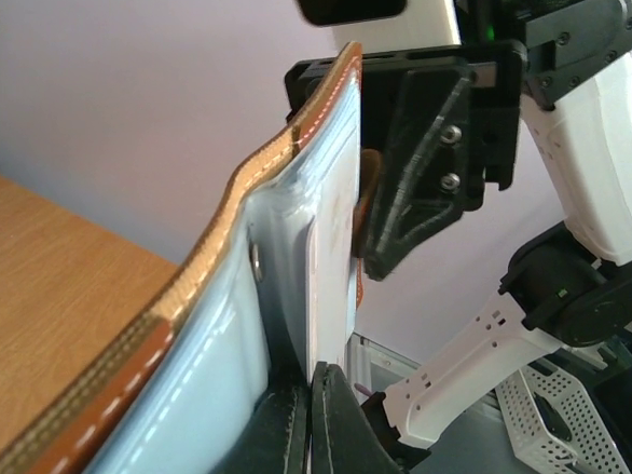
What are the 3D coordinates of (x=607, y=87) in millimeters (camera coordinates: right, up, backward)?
(178, 91, -260)

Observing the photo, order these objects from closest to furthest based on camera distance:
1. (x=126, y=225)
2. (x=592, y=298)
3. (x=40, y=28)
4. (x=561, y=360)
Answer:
(x=592, y=298)
(x=40, y=28)
(x=126, y=225)
(x=561, y=360)

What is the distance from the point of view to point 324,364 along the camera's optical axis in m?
0.092

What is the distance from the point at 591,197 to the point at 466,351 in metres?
0.198

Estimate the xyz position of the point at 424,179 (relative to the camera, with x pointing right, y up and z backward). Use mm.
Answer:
(42, 22, -164)

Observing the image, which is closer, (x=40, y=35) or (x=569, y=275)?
(x=569, y=275)

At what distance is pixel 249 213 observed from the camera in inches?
3.02

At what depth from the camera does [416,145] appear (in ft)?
0.472

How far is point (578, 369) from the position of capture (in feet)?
4.125

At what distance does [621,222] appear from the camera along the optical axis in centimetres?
32.5

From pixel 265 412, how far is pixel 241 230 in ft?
0.103

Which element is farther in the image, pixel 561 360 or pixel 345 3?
pixel 561 360

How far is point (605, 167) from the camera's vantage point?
0.296 meters

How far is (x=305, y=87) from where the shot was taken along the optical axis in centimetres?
18.3

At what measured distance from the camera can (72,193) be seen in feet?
2.360

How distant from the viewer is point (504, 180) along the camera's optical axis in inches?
7.31

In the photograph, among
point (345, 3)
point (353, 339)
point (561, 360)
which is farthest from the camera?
point (561, 360)

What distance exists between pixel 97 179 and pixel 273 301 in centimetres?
72.8

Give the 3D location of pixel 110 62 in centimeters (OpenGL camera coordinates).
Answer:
(-30.6, 26.1, -61.8)

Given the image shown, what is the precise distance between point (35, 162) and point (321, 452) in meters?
0.810

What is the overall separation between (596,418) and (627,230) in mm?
750

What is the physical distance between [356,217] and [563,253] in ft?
1.110

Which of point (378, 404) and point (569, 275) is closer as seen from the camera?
point (569, 275)
